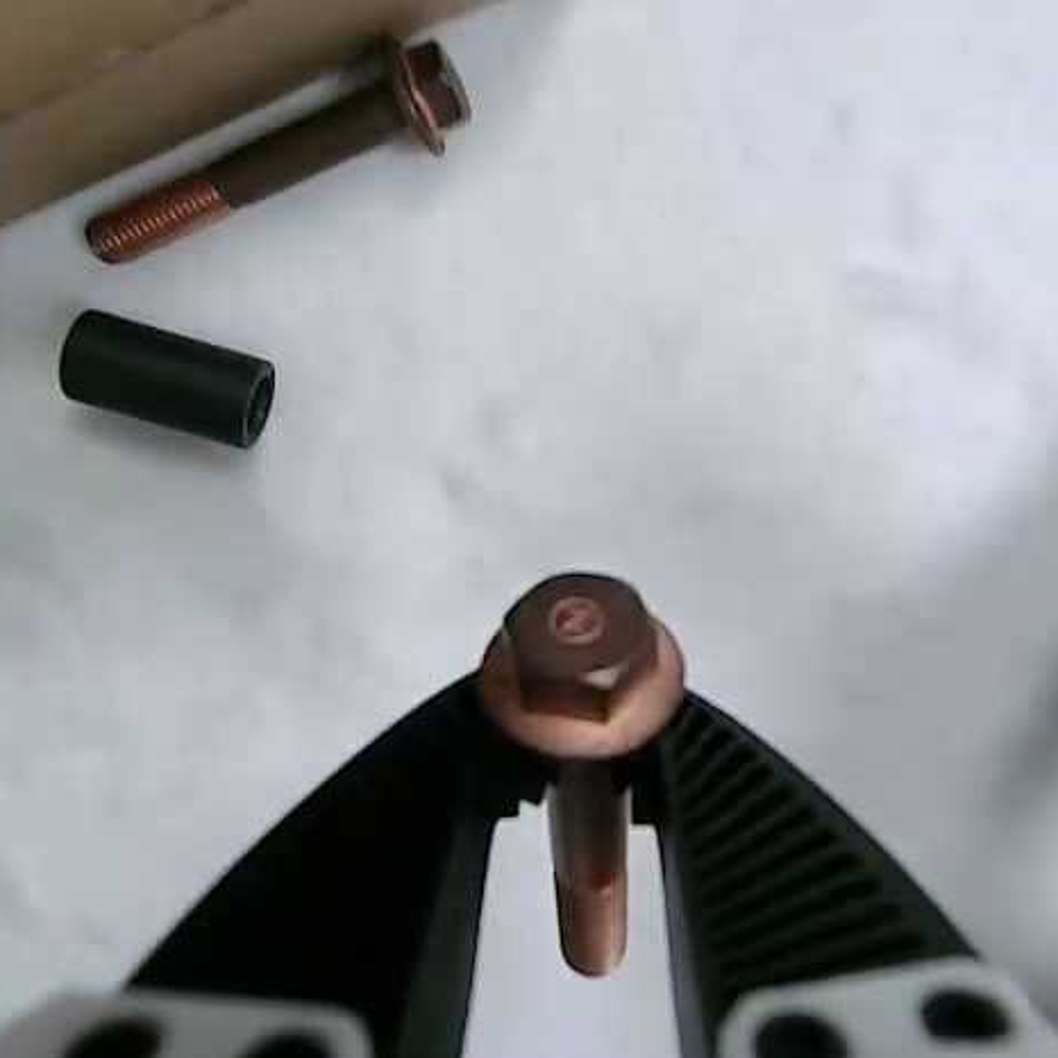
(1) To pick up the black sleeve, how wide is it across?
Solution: Probably around 18mm.
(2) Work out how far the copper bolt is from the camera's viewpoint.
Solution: The camera is 112mm from the copper bolt.
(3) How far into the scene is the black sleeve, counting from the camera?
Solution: I'd say 193mm.
